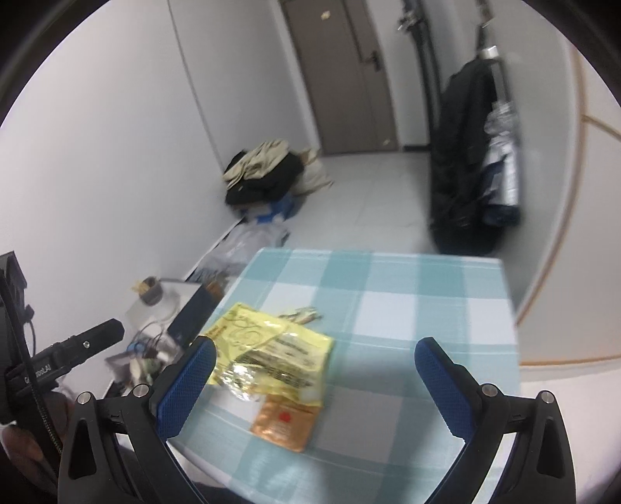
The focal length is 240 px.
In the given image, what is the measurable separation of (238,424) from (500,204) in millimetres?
487

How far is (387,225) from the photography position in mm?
1166

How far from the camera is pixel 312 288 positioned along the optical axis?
1.166 ft

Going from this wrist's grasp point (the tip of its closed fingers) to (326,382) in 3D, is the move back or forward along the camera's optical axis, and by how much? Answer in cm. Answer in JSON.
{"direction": "forward", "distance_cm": 11.4}

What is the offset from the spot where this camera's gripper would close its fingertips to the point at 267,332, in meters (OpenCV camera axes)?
(-0.054, 0.033, 0.125)

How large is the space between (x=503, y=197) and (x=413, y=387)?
0.321 m

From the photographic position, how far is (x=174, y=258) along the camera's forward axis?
1026mm

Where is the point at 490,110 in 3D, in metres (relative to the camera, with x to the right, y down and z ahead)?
(0.302, -0.275, 0.259)

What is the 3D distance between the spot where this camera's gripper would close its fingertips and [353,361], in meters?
0.148

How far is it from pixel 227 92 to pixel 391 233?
1.349 meters

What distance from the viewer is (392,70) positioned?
5.025 feet

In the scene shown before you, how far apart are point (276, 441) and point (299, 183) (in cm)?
153.9

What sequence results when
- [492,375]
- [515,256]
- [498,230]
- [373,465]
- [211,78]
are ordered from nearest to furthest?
[373,465], [492,375], [515,256], [498,230], [211,78]

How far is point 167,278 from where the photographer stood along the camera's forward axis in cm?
99.7

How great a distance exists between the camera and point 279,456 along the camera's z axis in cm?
18.6

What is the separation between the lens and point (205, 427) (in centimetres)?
21.9

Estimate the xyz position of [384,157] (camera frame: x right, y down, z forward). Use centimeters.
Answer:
(64.1, -104.8, 200.7)

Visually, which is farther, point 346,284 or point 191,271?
point 191,271

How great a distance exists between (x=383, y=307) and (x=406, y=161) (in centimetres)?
195.4

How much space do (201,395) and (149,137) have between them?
1124 mm

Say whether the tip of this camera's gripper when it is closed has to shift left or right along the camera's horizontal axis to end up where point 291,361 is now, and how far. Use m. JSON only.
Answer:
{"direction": "left", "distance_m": 0.026}

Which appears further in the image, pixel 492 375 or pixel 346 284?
pixel 346 284

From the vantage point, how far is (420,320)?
0.881ft

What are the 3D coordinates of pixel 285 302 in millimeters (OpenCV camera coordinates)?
(-45, 49, 346)

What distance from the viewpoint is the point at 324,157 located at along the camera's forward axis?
7.716 feet

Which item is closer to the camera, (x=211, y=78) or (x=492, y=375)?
(x=492, y=375)

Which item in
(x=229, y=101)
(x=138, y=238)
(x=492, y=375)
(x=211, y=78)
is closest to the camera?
(x=492, y=375)
